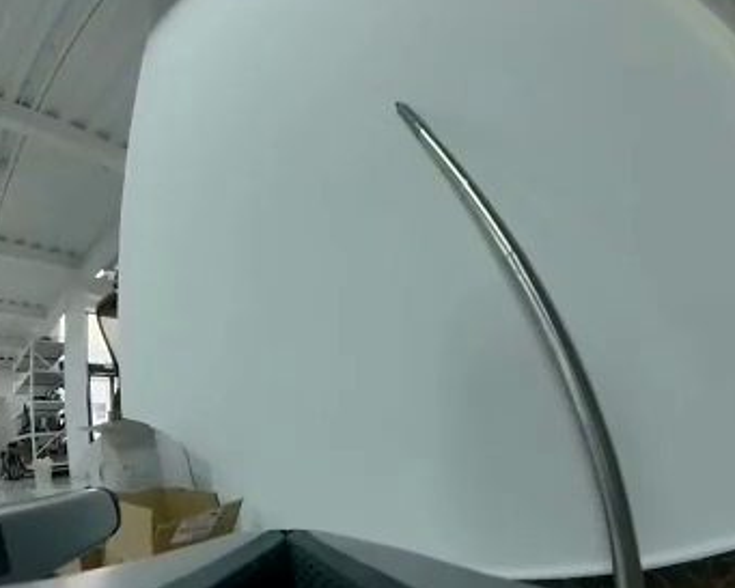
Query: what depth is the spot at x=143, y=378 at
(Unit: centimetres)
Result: 64.4 centimetres.
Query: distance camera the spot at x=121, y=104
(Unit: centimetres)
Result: 214.7 centimetres.
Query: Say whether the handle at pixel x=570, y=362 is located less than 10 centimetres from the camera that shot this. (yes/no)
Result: No.
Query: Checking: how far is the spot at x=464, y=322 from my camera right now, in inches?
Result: 15.1 inches.
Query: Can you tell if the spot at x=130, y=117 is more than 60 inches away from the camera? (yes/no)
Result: Yes.
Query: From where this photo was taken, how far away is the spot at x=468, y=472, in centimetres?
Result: 33.3 centimetres.
